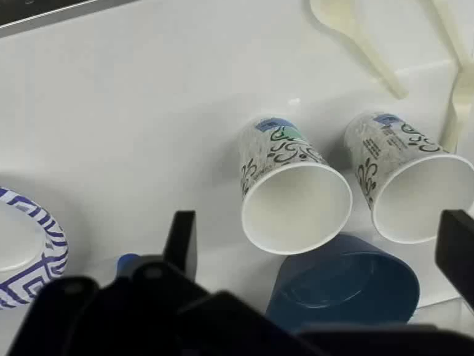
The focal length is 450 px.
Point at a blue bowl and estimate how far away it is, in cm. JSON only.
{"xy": [345, 284], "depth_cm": 57.1}
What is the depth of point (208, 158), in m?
0.450
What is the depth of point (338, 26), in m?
0.392
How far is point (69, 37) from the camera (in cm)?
36.8
